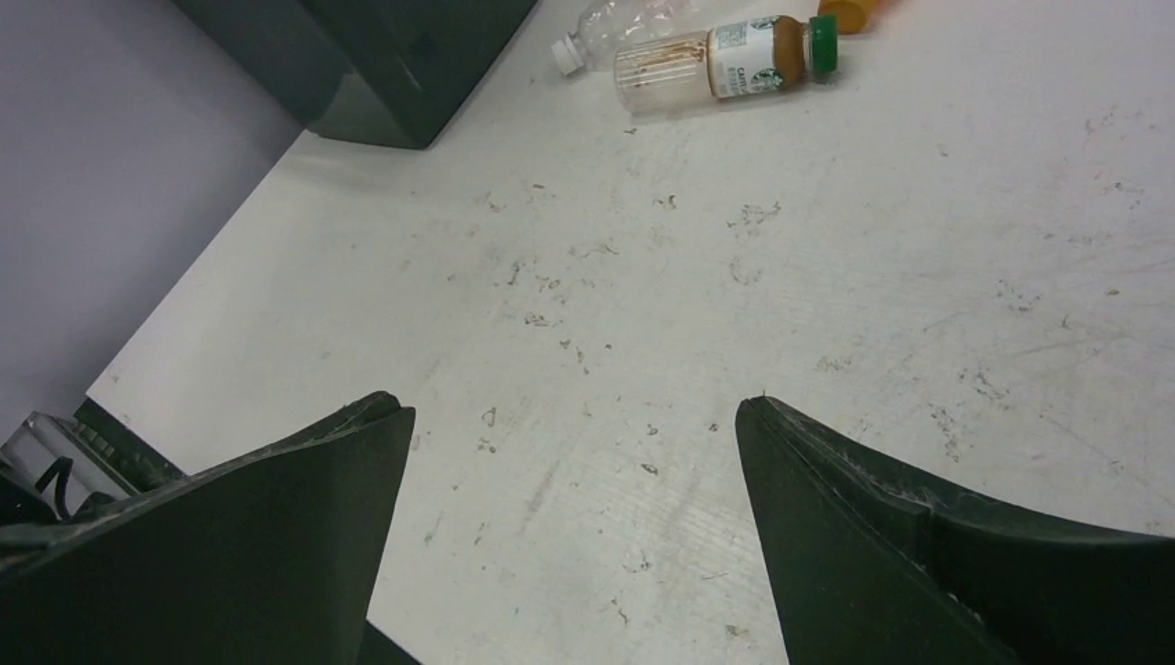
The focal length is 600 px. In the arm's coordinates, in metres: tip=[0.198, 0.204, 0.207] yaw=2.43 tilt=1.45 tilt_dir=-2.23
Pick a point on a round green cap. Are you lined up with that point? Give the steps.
Round green cap: pixel (826, 54)
Where the gripper would land if it went straight down: (724, 567)
Gap right in the picture ≈ 0.123 m
Gap up in the picture ≈ 0.340 m
Picture right, in the arm's axes = (cos(yaw), sin(yaw)) = (cos(2.43), sin(2.43)) = (-0.757, 0.653)
Picture up, in the arm's axes = (-sin(yaw), cos(yaw)) = (-0.653, -0.757)
Move = gap right × picture right + gap up × picture up = 0.123 × (-0.757, 0.653) + 0.340 × (-0.653, -0.757) = (-0.315, -0.177) m
Goal = tip + move = (0.198, 0.204) + (-0.315, -0.177) = (-0.117, 0.027) m
Distance to move = √((-0.315)² + (-0.177)²) = 0.361 m
Lined up (within 0.02 m)? 0.361 ≥ 0.02, so no
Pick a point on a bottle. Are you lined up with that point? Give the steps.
Bottle: pixel (744, 58)
Where the gripper would land if it went straight down: (724, 567)
Gap right in the picture ≈ 0.067 m
Gap up in the picture ≈ 0.348 m
Picture right, in the arm's axes = (cos(yaw), sin(yaw)) = (cos(2.43), sin(2.43)) = (-0.757, 0.653)
Picture up, in the arm's axes = (-sin(yaw), cos(yaw)) = (-0.653, -0.757)
Move = gap right × picture right + gap up × picture up = 0.067 × (-0.757, 0.653) + 0.348 × (-0.653, -0.757) = (-0.278, -0.220) m
Goal = tip + move = (0.198, 0.204) + (-0.278, -0.220) = (-0.080, -0.016) m
Distance to move = √((-0.278)² + (-0.220)²) = 0.355 m
Lined up (within 0.02 m)? 0.355 ≥ 0.02, so no
